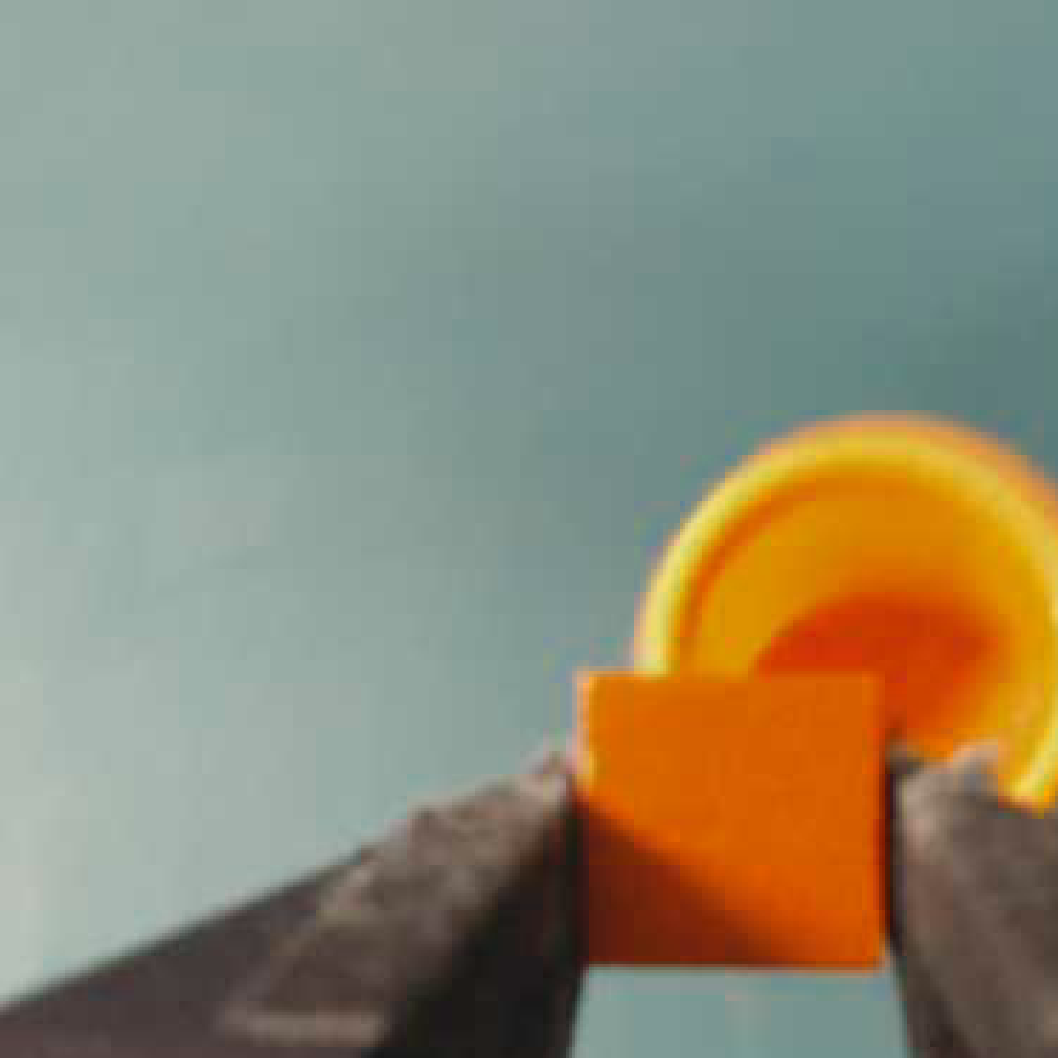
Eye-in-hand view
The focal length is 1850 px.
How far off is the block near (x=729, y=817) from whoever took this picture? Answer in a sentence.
Measured from the camera, the block near (x=729, y=817) is 14.5 cm away.
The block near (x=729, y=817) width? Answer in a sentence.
The physical width of the block near (x=729, y=817) comes out to 2.3 cm.
